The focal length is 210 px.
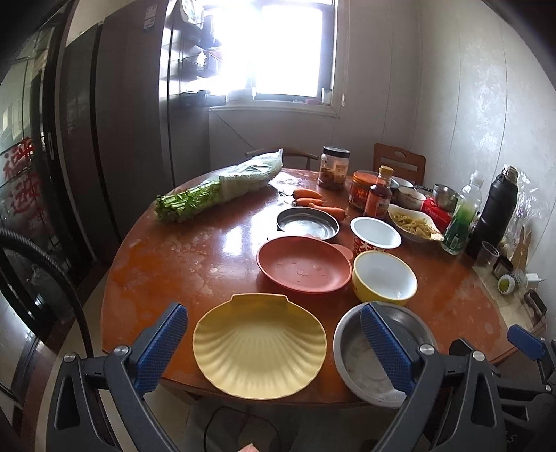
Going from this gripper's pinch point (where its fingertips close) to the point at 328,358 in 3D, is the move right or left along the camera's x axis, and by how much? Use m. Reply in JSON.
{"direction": "right", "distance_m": 0.066}

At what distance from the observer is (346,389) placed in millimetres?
197

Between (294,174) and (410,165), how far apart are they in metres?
1.006

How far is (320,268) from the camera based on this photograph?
0.363m

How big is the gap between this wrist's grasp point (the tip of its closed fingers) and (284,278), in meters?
0.213

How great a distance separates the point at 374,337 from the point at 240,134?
1.542m

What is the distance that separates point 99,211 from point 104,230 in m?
0.153

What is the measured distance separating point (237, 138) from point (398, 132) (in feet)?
3.979

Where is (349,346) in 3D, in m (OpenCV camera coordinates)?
(0.093, 0.131, 0.236)

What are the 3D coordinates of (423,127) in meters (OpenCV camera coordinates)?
(1.064, -0.835, 1.103)

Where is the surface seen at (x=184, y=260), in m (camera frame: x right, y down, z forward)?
(-0.166, 0.032, 0.361)

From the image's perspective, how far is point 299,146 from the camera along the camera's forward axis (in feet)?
4.603

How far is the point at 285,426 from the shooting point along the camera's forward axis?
351 millimetres

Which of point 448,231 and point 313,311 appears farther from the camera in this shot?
point 448,231

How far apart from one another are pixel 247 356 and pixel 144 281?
0.218m

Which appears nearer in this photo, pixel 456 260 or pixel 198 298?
pixel 198 298

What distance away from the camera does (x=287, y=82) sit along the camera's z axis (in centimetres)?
123.1

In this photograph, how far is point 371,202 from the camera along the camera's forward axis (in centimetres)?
49.7

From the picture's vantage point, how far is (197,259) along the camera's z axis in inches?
14.41

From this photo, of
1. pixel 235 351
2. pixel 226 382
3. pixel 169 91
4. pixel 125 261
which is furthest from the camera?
pixel 169 91

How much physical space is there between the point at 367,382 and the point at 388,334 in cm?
18.9

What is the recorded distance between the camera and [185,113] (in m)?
0.927

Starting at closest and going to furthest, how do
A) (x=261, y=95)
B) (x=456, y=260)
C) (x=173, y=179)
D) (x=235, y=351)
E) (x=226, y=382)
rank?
(x=226, y=382), (x=235, y=351), (x=456, y=260), (x=173, y=179), (x=261, y=95)

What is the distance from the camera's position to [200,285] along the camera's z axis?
31.7 cm

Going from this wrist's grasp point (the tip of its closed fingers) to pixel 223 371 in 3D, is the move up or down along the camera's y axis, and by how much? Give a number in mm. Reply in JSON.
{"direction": "down", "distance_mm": 108}

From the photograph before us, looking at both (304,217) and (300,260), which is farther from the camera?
(304,217)

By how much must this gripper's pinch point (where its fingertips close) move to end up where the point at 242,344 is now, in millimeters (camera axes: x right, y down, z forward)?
(-42, 90, 110)
